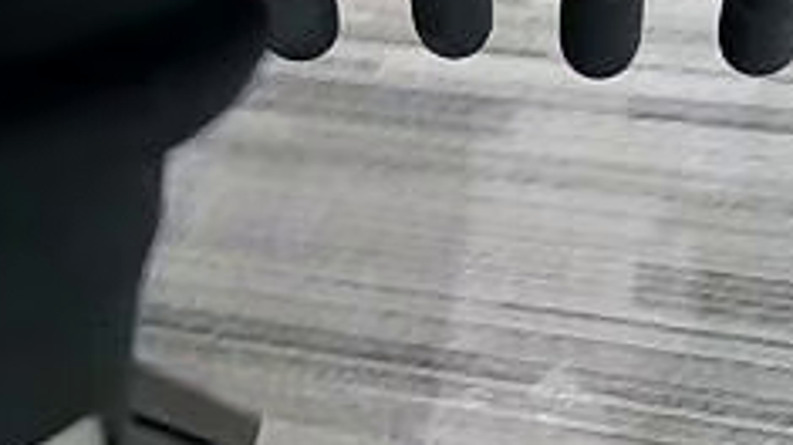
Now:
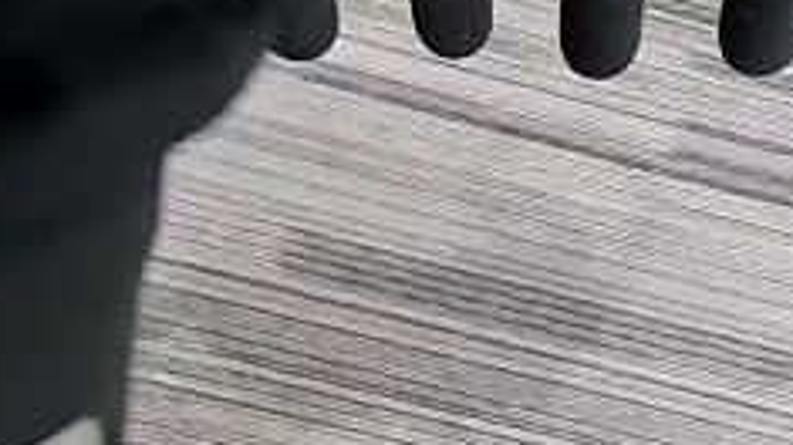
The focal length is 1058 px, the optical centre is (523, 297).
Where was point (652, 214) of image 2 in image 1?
out of view
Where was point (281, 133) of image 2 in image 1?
[617, 171]
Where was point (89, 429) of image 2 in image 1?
on the gripper
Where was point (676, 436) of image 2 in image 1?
out of view
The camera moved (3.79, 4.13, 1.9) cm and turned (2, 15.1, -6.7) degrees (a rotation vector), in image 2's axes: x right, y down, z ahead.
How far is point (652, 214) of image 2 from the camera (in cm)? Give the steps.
In image 1: out of view, so can't triangulate
Depth ≈ 66.0 cm
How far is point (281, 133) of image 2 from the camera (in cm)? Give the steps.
In image 1: (617, 171)
Lens distortion: small
With the camera's turn undone = (617, 171) rotated by (-2, -15.1, 6.7) degrees = (349, 203)
Disparity in y = 203 − 133 = 70 px
Pixels from centre = 203 − 297 = -94 px
Depth = (focal length × move down − pixels from centre × move ahead) / disparity = (1058 × 4.13 − (-94) × 1.9) / 70 = (4369.54 − (-178.6)) / 70 = 4548.14 / 70 = 65.0 cm
